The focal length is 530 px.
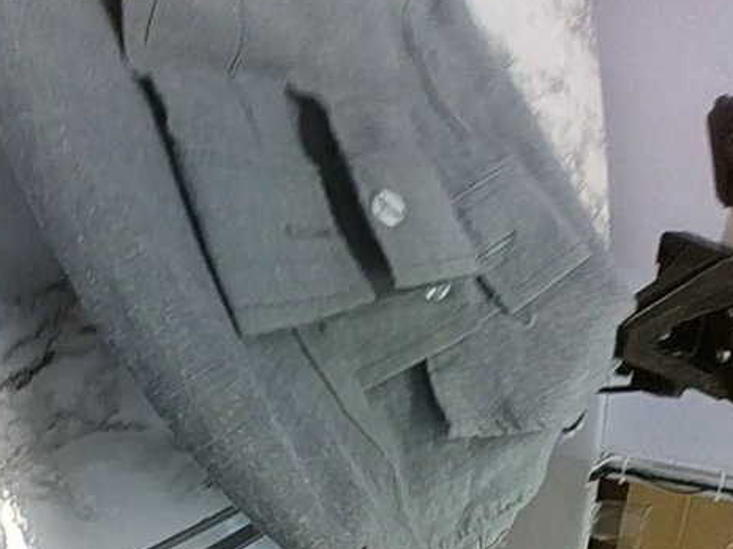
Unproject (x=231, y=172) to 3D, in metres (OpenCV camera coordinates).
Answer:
(-0.038, -0.029, 0.145)

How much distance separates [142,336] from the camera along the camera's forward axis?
102 millimetres

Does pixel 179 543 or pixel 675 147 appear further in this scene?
pixel 675 147

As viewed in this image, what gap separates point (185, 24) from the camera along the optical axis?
142mm

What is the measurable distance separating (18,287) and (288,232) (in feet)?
0.260

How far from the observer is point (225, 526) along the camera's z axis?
0.185 meters

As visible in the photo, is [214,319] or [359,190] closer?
[214,319]

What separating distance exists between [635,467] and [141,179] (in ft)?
2.609

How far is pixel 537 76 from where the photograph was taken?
0.425m

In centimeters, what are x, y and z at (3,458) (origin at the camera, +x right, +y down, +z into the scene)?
(-10.2, 5.1, 12.0)

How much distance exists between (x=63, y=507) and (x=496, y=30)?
384 millimetres

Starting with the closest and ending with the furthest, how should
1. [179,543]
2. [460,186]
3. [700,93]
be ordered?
[179,543] < [460,186] < [700,93]

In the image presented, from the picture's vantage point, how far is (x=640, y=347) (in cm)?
20.5

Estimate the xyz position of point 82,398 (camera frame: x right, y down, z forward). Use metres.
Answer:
(-0.084, 0.036, 0.140)

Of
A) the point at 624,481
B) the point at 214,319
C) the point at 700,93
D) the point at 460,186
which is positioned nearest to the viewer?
the point at 214,319

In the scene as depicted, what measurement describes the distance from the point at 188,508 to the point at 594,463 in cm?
68.0

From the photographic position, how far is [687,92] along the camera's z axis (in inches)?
22.81

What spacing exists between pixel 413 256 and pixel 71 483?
0.131m

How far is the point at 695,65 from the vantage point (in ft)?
1.861

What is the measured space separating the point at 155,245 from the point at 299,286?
0.047 meters

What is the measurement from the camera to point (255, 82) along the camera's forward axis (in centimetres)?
16.6

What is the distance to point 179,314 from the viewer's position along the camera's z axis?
107 millimetres

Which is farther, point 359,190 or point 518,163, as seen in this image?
point 518,163
